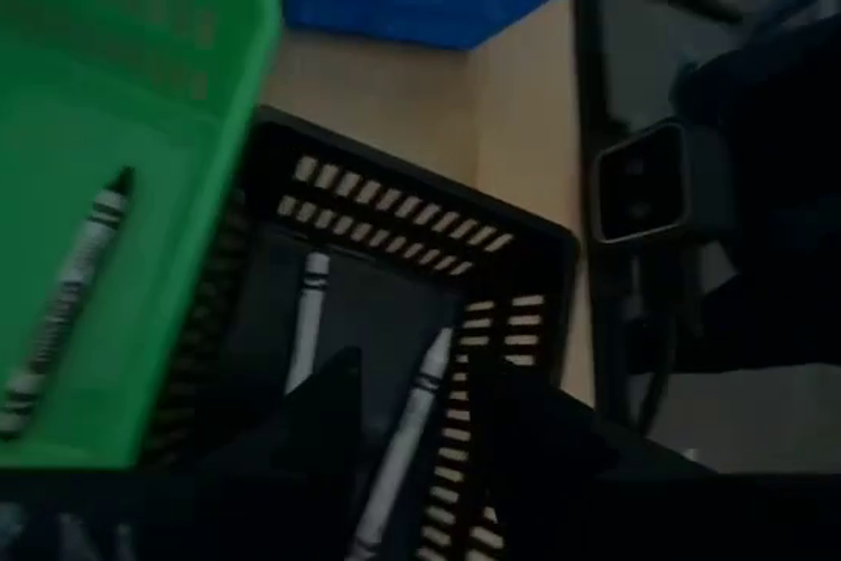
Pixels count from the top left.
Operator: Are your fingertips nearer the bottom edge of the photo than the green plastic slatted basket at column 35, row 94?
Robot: Yes.
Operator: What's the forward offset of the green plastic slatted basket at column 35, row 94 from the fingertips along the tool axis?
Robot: 3.1 in.
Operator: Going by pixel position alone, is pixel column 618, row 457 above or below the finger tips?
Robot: Below.
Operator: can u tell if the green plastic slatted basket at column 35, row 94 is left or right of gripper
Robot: Left.
